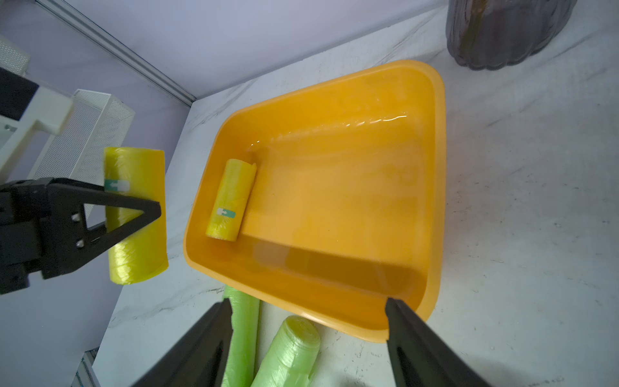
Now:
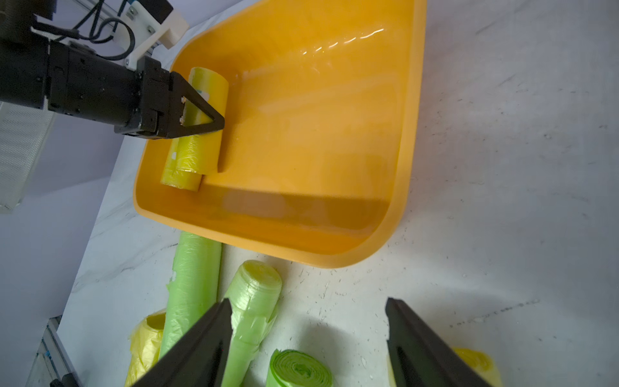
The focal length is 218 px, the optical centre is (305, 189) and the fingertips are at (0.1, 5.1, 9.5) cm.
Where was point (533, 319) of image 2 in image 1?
out of view
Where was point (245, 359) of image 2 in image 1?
out of view
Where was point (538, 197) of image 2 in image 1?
[554, 281]
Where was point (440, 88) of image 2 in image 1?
[458, 170]
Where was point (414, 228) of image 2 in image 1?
[443, 297]
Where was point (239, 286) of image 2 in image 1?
[284, 344]
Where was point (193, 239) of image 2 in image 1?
[237, 292]
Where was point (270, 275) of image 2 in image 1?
[311, 332]
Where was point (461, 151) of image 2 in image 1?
[481, 229]
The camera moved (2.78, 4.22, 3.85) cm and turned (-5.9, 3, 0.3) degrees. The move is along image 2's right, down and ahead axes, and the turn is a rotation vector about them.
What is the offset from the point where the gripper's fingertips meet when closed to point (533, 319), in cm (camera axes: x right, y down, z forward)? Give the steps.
In image 1: out of view, so can't triangulate
Estimated depth ≈ 13.6 cm
Right of the camera ≈ 14.3 cm
Down from the camera ≈ 7.6 cm
Offset = (right, down, depth) - fingertips = (14.3, 7.6, 13.6) - (0.1, 5.1, 9.5) = (14.2, 2.5, 4.1) cm
Would closing now pinch that exact spot? no
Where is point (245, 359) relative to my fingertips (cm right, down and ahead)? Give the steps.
In image 1: out of view, so can't triangulate
Estimated depth ≈ 20.3 cm
Right of the camera ≈ -5.6 cm
Down from the camera ≈ 14.9 cm
Offset = (right, down, depth) - fingertips = (-5.6, 14.9, 20.3) - (0.1, 5.1, 9.5) = (-5.7, 9.8, 10.8) cm
Would closing now pinch that exact spot? no
